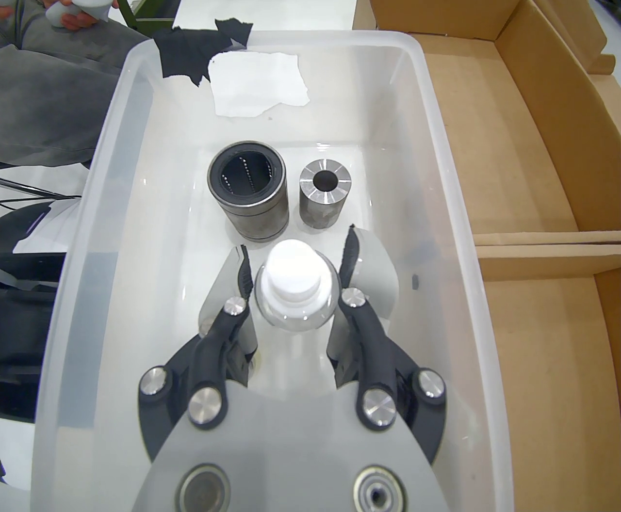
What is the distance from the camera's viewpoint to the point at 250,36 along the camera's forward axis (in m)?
0.15

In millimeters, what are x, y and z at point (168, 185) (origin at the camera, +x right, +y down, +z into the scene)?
(-119, -54, 203)

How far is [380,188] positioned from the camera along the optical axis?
0.683ft

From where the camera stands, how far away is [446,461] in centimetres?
10.9

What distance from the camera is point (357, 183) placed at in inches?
8.93

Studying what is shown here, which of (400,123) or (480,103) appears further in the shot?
(480,103)

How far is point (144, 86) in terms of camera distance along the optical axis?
6.05 inches

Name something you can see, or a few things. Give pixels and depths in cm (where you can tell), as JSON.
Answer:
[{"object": "clear bin", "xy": [437, 144]}, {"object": "big dark bearing sleeve", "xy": [250, 198], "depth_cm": 14.5}, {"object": "smaller steel bushing", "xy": [321, 198], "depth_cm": 16.5}]

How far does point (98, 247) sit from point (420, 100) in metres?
0.20

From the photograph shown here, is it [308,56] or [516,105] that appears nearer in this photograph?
[308,56]

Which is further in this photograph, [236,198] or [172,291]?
[172,291]

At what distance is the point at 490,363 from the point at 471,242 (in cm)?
5.3

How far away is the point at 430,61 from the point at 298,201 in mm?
258

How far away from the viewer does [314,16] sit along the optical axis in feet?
1.00

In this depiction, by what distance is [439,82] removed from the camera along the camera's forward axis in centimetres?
26.4

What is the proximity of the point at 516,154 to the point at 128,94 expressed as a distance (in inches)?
14.00

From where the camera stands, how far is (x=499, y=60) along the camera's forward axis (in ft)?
0.91

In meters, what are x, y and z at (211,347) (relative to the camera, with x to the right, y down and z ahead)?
(-0.029, 0.032, 0.072)
